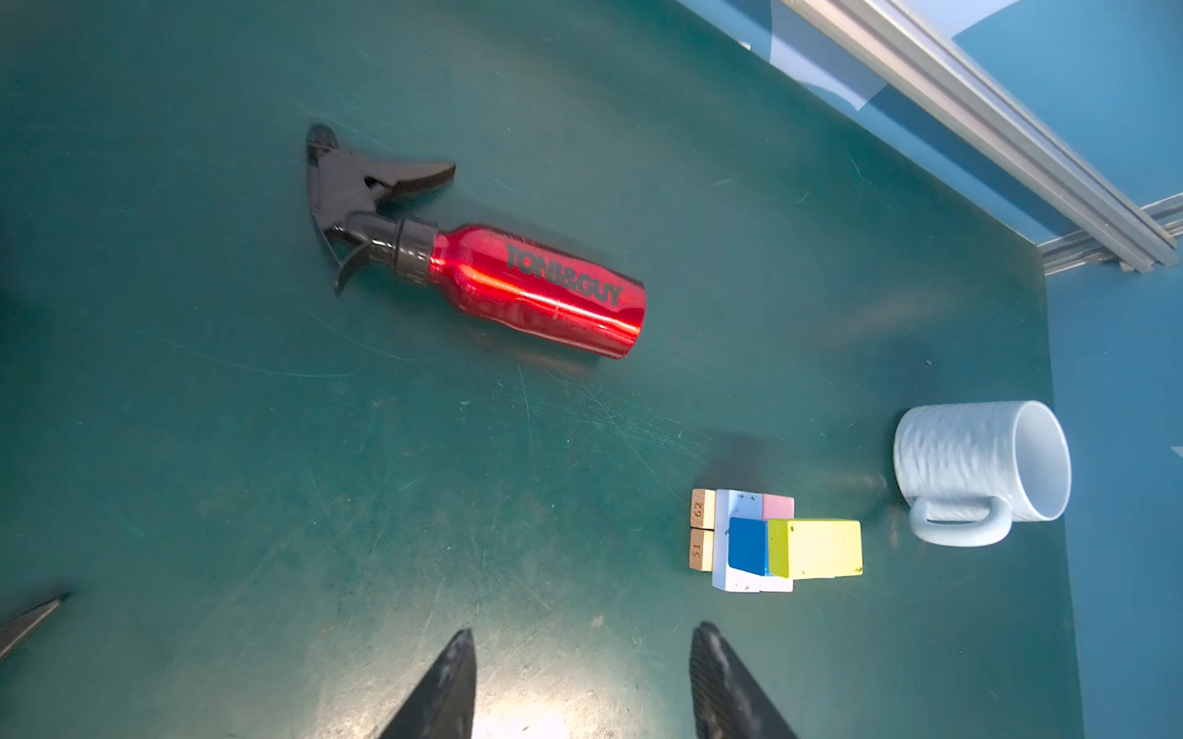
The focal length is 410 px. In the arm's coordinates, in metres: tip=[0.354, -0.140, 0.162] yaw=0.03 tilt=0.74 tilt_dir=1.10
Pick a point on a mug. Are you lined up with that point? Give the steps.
Mug: at (983, 468)
Spot straight below the gripper: (469, 550)
Error right in the picture: about 0.376 m
Error up in the picture: about 0.043 m
Picture right, in the arm's axes = (cos(yaw), sin(yaw)) = (cos(0.03), sin(0.03)) = (1.000, 0.030)
Picture up, in the arm's axes = (-sin(yaw), cos(yaw)) = (-0.030, 1.000)
Move = error right * picture right + error up * picture up = 0.376 * (1.000, 0.030) + 0.043 * (-0.030, 1.000) = (0.375, 0.054) m
Goal = tip + move = (0.354, -0.140) + (0.375, 0.054) = (0.729, -0.086) m
Length of the move = sqrt(0.375^2 + 0.054^2) = 0.379 m
Lined up (within 0.02 m)? 0.379 >= 0.02, so no
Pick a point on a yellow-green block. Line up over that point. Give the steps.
Yellow-green block: at (811, 547)
Spot straight below the gripper: (469, 550)
Error right in the picture: about 0.177 m
Error up in the picture: about 0.000 m
Picture right, in the arm's axes = (cos(yaw), sin(yaw)) = (cos(0.03), sin(0.03)) = (1.000, 0.030)
Picture up, in the arm's axes = (-sin(yaw), cos(yaw)) = (-0.030, 1.000)
Move = error right * picture right + error up * picture up = 0.177 * (1.000, 0.030) + 0.000 * (-0.030, 1.000) = (0.177, 0.005) m
Goal = tip + move = (0.354, -0.140) + (0.177, 0.005) = (0.531, -0.135) m
Length of the move = sqrt(0.177^2 + 0.005^2) = 0.177 m
Already lined up (within 0.02 m)? 0.177 >= 0.02, so no
